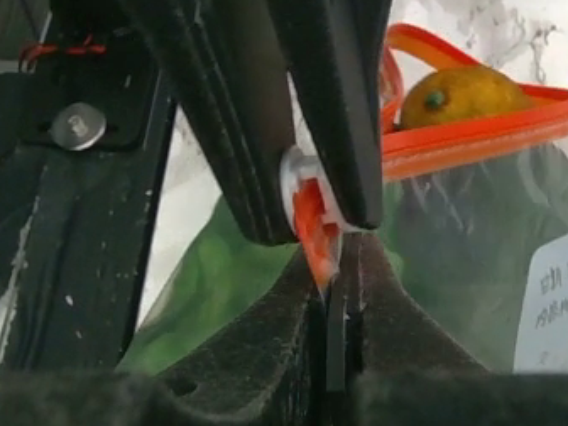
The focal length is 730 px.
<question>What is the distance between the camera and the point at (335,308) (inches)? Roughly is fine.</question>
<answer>4in</answer>
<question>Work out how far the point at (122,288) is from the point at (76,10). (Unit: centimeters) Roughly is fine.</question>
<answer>17cm</answer>
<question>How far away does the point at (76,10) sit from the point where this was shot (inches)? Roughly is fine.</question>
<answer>17in</answer>
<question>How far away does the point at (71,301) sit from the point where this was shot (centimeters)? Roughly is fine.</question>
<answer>39cm</answer>
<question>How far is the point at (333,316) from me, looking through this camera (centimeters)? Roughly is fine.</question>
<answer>10cm</answer>
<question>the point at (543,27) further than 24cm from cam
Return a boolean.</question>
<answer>true</answer>
